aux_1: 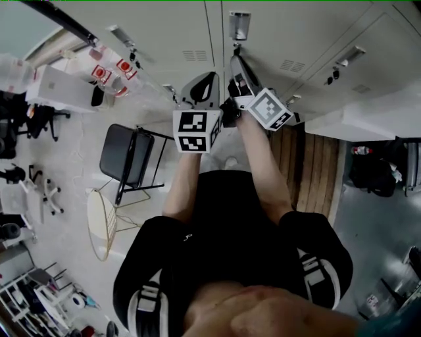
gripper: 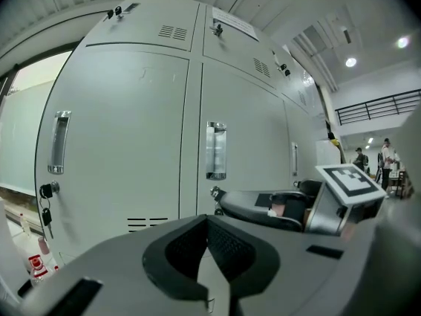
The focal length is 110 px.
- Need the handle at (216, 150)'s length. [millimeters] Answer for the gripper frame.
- ~111 mm
